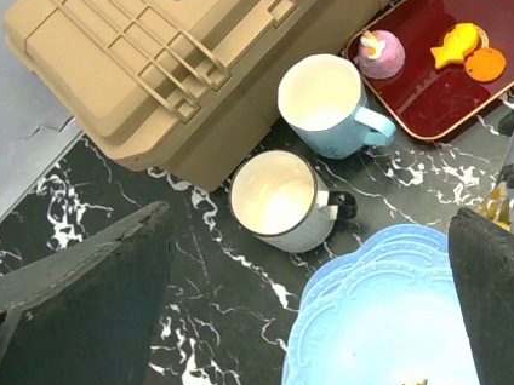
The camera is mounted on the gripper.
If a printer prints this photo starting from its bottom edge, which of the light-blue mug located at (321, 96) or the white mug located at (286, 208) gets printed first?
the white mug

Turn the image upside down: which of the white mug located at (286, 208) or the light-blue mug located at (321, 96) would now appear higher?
the white mug

